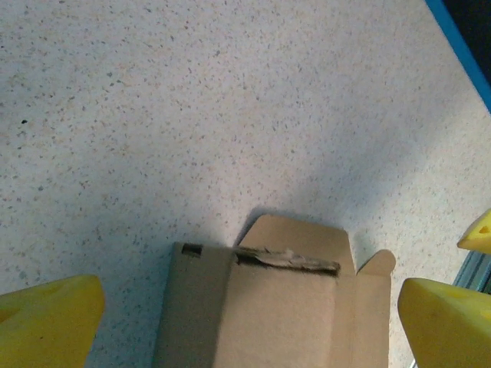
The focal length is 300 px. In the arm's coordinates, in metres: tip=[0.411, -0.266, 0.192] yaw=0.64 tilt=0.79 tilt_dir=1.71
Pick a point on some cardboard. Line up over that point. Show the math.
Cardboard: pixel (281, 300)
Spot straight below the gripper: (223, 284)
Offset right in the picture: about 0.024 m
Offset up in the picture: about -0.007 m
Picture right, in the arm's axes = (cos(yaw), sin(yaw)) = (cos(0.64), sin(0.64)) = (0.802, 0.597)
Picture up, in the arm's axes = (-sin(yaw), cos(yaw)) = (-0.597, 0.802)
Move = offset right * picture right + offset up * picture up = 0.024 * (0.802, 0.597) + (-0.007) * (-0.597, 0.802) = (0.023, 0.009) m
Target = tip + move = (0.411, -0.266) + (0.023, 0.009) = (0.434, -0.257) m
Distance to move = sqrt(0.023^2 + 0.009^2) = 0.025 m
Already lined up (within 0.02 m)? 0.025 >= 0.02, so no
